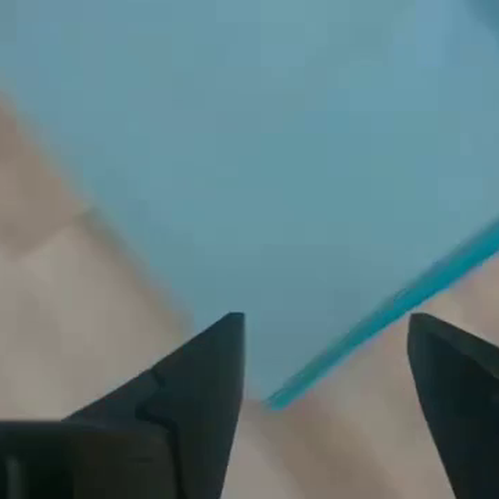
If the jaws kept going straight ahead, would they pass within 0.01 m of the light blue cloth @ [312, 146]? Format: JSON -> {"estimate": false}
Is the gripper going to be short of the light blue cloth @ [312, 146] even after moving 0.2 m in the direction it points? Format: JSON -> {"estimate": false}
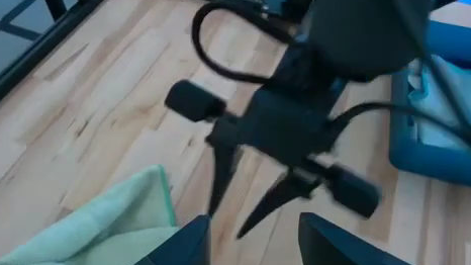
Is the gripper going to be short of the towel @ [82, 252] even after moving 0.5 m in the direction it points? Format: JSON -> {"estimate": false}
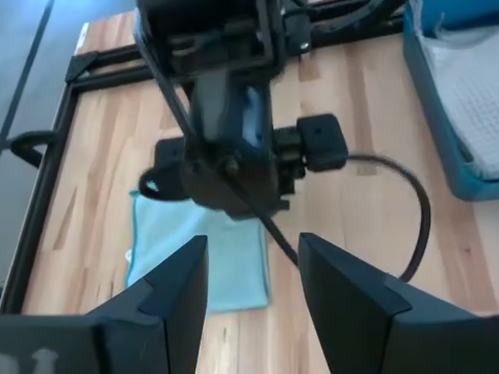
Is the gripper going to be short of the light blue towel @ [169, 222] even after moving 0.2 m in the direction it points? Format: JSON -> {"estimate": true}
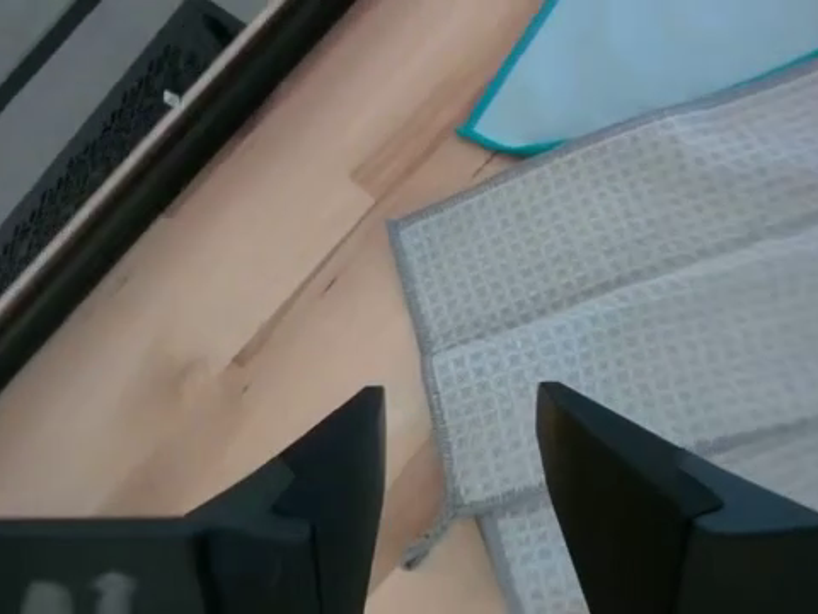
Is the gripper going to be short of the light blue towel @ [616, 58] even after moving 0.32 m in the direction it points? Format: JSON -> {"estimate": false}
